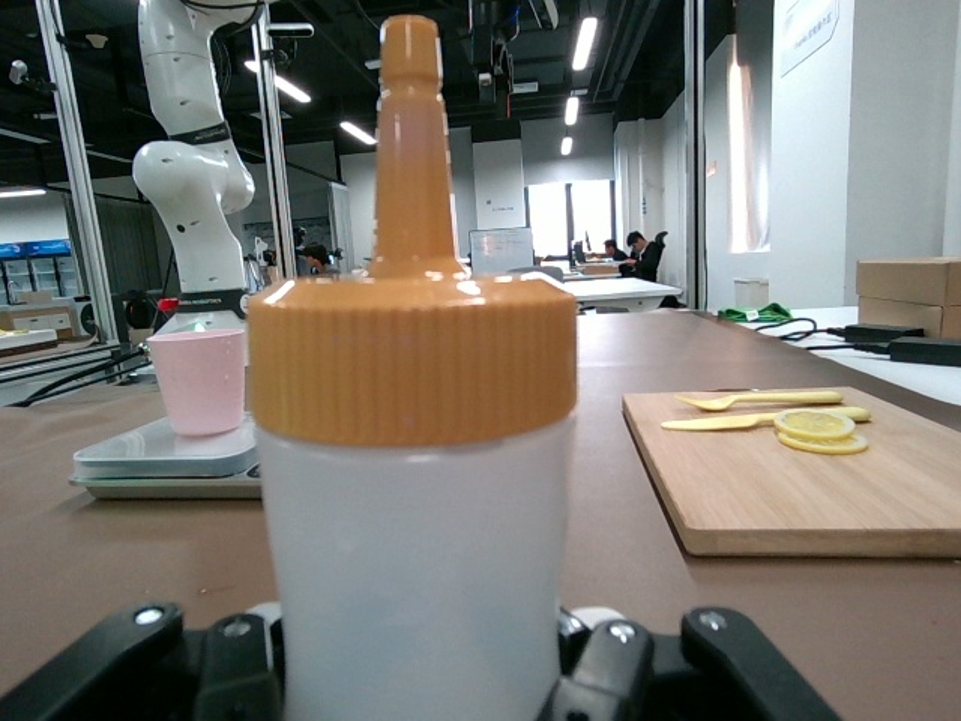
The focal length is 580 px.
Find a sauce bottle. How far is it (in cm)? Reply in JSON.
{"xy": [413, 451], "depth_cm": 7.6}
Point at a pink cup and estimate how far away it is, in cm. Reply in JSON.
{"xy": [198, 379], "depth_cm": 47.0}
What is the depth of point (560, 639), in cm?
11.8
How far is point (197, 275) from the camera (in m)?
1.009
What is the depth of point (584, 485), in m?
0.428
